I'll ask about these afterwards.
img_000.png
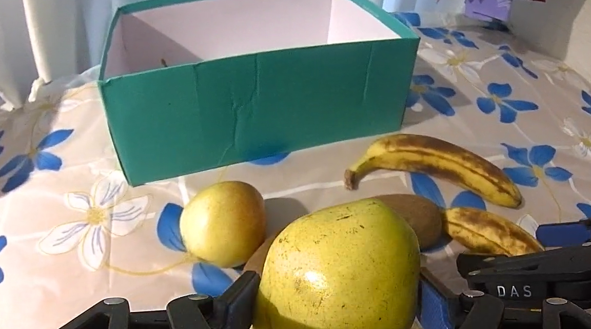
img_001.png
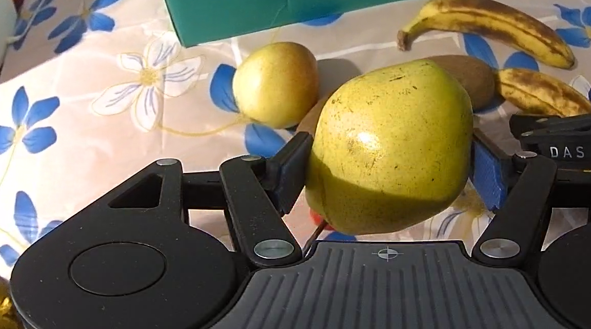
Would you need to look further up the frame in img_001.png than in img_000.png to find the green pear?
yes
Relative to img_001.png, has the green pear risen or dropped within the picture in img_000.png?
dropped
